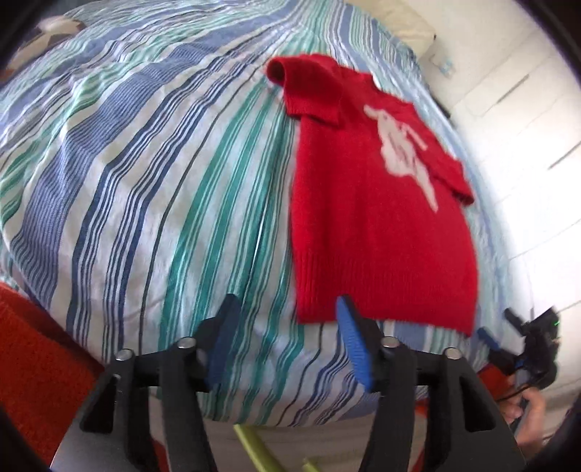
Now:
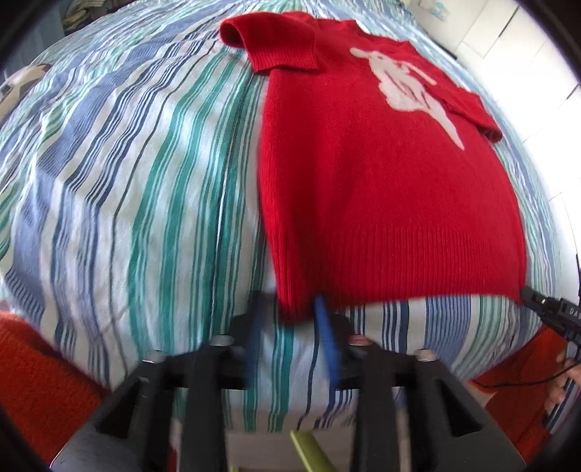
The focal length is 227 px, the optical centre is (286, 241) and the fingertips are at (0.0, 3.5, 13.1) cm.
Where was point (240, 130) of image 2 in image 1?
[278, 168]
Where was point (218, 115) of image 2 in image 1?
[262, 150]
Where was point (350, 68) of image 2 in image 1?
[363, 127]
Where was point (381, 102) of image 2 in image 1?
[381, 165]
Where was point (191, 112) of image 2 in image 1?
[239, 140]
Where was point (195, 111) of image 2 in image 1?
[242, 140]
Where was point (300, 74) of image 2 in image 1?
[325, 127]
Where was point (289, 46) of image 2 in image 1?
[321, 98]
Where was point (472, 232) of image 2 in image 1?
[438, 280]
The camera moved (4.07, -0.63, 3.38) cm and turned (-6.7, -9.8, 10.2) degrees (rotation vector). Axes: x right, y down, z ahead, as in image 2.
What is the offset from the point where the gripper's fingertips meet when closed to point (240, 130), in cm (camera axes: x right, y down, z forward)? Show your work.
In image 1: (278, 168)
Lens distortion: significant, but it mostly cancels in the depth
Without the rotation = (278, 168) rotated by (6.7, 9.8, -10.2) degrees = (301, 136)
Parallax in x = 301 - 240 = 61 px
Pixels from centre = 301 - 286 = 15 px
Depth = (focal length * move right - pixels from centre * move ahead) / parallax = (227 * 4.07 - 15 * 3.38) / 61 = (923.89 - 50.7) / 61 = 873.19 / 61 = 14.3 cm
Right of the camera ~ -3.2 cm
Down from the camera ~ -7.8 cm
Offset = (right, down, depth) - fingertips = (-3.2, -7.8, 14.3) - (0.0, 3.5, 13.1) = (-3.2, -11.3, 1.2) cm
Between the fingers? no
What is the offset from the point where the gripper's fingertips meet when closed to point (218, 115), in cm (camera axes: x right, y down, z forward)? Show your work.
In image 1: (262, 150)
Lens distortion: too large to triangulate
Depth ~ 13.8 cm
Right of the camera ~ -4.8 cm
Down from the camera ~ -9.0 cm
Offset = (right, down, depth) - fingertips = (-4.8, -9.0, 13.8) - (0.0, 3.5, 13.1) = (-4.8, -12.5, 0.7) cm
Between the fingers? no
